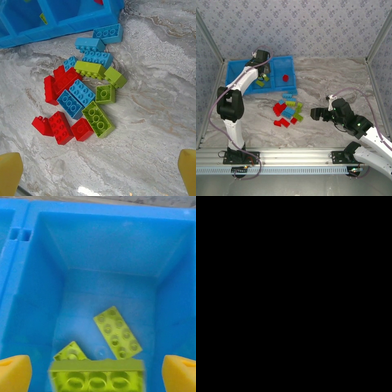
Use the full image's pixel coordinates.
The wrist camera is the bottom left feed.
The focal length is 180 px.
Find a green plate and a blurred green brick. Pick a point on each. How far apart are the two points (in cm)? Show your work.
Green plate: at (117, 332), depth ≈ 21.8 cm
Blurred green brick: at (97, 383), depth ≈ 10.9 cm
Gap in the image plane ≈ 2.9 cm
Depth gap = 21.8 − 10.9 = 10.9 cm
Straight-line distance = √(gap in the image plane² + depth gap²) = √(2.9² + 10.9²) = 11.3 cm
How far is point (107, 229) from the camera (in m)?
0.17
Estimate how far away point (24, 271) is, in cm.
14.6
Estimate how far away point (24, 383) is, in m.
0.09
